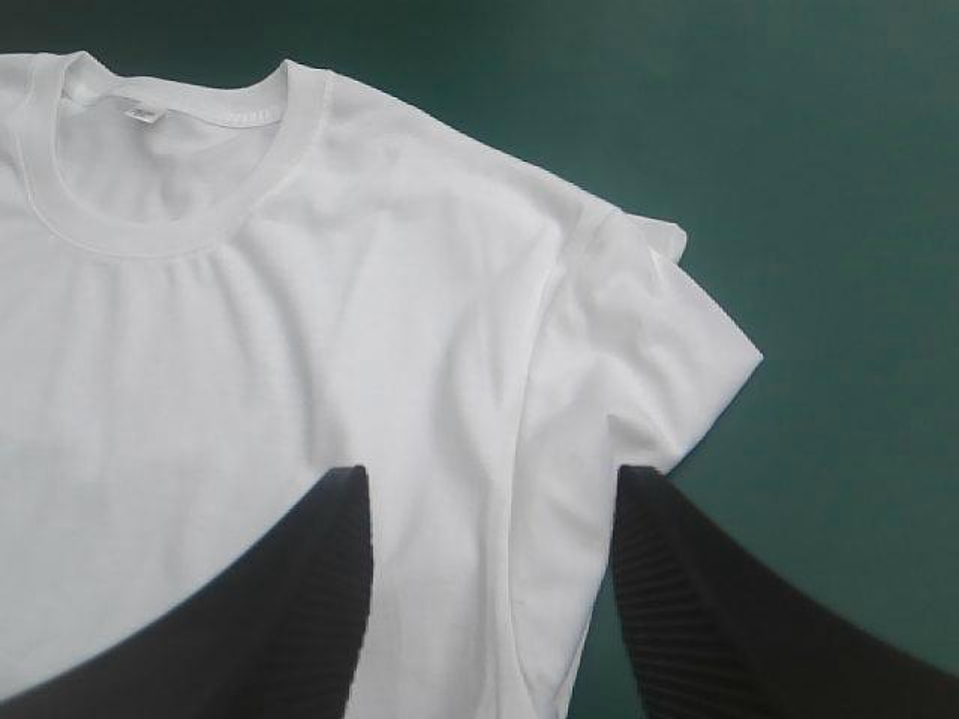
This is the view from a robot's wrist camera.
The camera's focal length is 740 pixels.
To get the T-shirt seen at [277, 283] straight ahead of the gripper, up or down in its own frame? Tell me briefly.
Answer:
The gripper should go down.
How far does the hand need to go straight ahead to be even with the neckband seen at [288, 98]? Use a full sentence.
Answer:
Only counting the approach direction, the neckband seen at [288, 98] is forward of the fingertip plane by 12.5 inches.
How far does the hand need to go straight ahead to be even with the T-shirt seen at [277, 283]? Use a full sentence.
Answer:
Only counting the approach direction, the T-shirt seen at [277, 283] is forward of the fingertip plane by 9.5 inches.
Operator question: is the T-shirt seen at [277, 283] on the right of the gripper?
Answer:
no
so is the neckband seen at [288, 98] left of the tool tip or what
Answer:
yes
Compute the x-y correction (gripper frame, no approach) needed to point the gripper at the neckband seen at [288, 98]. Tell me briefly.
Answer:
It's 4.1 inches to the left and 1.8 inches up.
